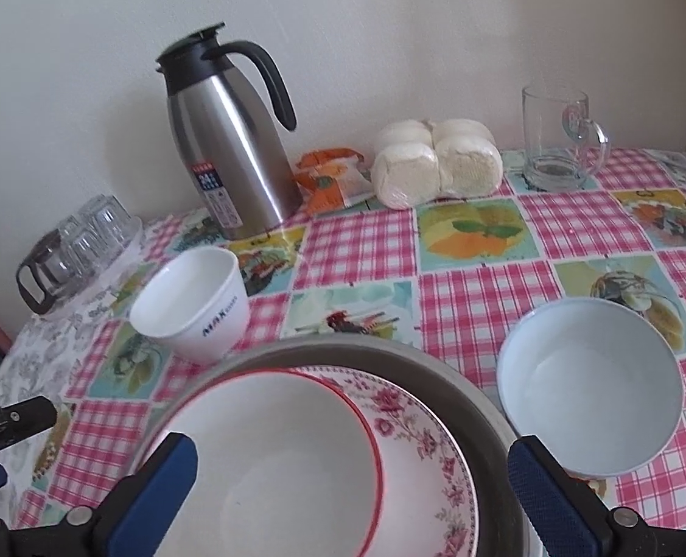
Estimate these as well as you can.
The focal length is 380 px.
(1) Work out how far the spot at pixel x=562, y=409 is from the spot at pixel x=506, y=375. Measure in mm.
Solution: It's about 46 millimetres.
(2) Work out how far the spot at pixel x=124, y=80 is from the spot at pixel x=235, y=70. Measure in mm.
Solution: It's about 282 millimetres.
(3) Work out how far the spot at pixel x=565, y=339 is from the spot at pixel x=498, y=417. Measure in mm.
Solution: It's about 84 millimetres.
(4) What's the depth of the spot at pixel x=235, y=70 in this frame? Measure in mm.
Solution: Looks like 391 millimetres.
(5) Need to know the nearer one: the spot at pixel x=636, y=367 or the spot at pixel x=124, y=80.
Solution: The spot at pixel x=636, y=367 is closest.
